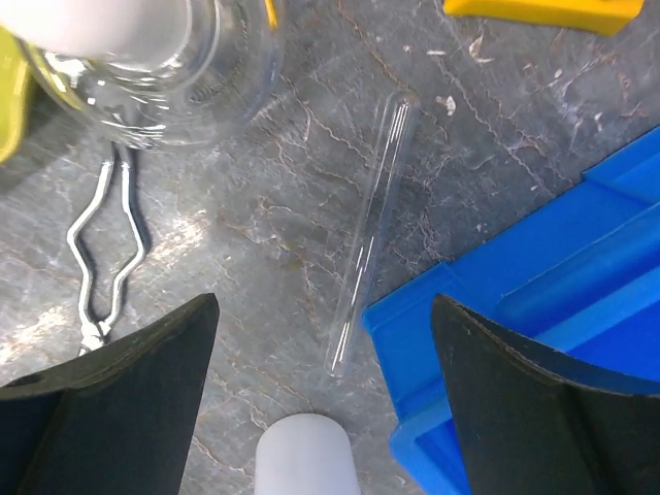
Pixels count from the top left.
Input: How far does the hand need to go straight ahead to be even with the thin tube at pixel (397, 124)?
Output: It's 8.0 cm.
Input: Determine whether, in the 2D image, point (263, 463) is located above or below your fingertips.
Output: Point (263, 463) appears below the fingertips in the 2D image.
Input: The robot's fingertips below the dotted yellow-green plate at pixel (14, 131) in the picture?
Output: Yes.
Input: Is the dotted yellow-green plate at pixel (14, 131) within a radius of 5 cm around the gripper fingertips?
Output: no
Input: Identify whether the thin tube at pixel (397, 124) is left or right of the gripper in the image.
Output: Pretty sure it's right.
